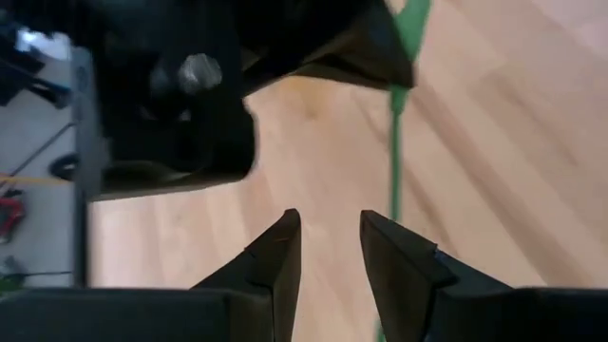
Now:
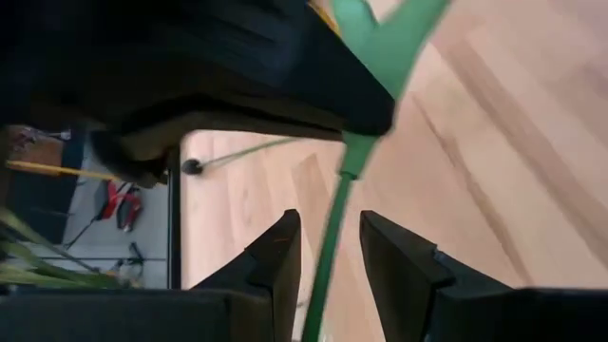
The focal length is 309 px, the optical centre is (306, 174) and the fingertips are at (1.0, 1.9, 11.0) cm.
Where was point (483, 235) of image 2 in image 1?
[418, 219]
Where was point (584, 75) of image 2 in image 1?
[495, 82]
